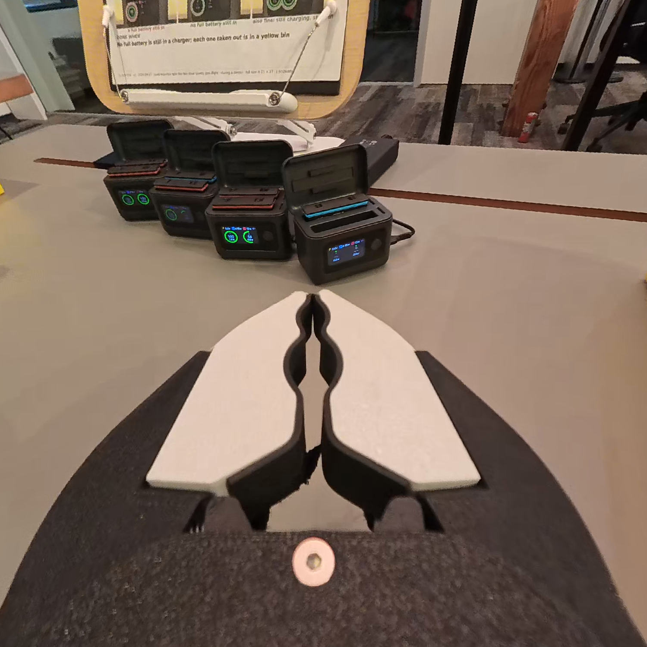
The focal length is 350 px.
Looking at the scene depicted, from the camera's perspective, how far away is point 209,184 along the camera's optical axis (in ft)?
1.13

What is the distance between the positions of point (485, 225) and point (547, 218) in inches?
2.50

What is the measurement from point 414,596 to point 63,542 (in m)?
0.05

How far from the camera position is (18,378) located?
248 mm

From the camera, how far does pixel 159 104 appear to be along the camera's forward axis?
0.38m

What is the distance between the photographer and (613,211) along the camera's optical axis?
1.173ft

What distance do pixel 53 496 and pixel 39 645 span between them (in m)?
0.20

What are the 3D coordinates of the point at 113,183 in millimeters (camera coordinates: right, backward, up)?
(-229, -370, 153)

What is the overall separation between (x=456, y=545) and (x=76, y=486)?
0.07 m

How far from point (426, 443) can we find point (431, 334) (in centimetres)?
19.5

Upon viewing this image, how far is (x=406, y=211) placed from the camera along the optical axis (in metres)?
0.38

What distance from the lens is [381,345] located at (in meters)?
0.10

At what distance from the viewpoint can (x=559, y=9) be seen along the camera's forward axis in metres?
1.83

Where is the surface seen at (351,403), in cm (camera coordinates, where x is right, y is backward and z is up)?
(0.6, -8.0, -1.8)

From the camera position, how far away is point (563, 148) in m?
1.61

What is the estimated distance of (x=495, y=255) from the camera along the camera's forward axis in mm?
319

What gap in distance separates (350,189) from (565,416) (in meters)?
0.23

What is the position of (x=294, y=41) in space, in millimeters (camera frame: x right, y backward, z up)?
(-28, -330, 273)
